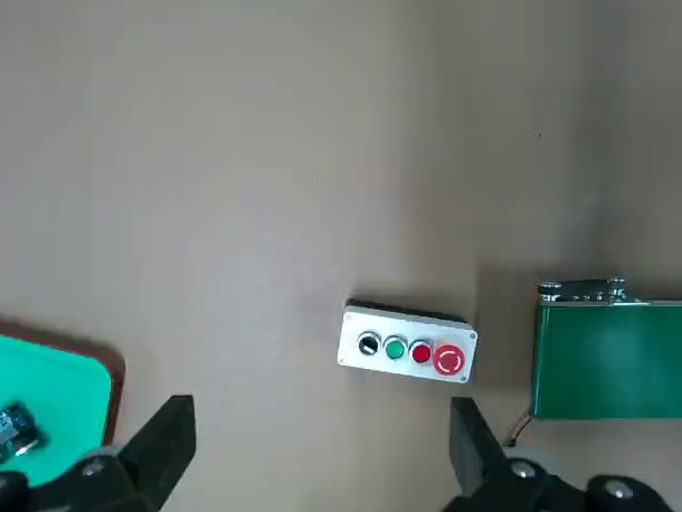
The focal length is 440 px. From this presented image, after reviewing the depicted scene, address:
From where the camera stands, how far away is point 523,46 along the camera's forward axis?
1.812 ft

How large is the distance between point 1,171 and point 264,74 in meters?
0.383

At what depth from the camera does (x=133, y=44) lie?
0.567m

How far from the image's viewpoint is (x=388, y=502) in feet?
2.125

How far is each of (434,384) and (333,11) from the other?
52.0 centimetres

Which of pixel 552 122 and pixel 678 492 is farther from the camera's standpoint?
pixel 678 492

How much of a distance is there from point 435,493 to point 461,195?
0.446 metres

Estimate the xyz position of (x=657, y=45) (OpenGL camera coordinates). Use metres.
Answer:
(0.405, 0.269, -0.547)

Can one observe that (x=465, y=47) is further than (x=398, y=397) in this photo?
No

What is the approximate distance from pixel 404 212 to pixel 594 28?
0.334 meters

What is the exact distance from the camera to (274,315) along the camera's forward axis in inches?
24.12

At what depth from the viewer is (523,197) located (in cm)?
57.9

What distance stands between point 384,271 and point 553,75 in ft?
1.105

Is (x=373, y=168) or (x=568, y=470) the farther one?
(x=568, y=470)

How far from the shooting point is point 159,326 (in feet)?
2.035

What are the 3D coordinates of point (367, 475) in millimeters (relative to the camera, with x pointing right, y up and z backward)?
(40, -330, -642)

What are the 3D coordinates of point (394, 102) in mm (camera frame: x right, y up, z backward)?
(69, 200, -567)

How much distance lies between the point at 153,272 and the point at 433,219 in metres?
0.394

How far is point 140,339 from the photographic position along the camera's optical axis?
24.56 inches

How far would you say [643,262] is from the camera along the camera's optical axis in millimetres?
586

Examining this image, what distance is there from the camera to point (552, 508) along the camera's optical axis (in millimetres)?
89
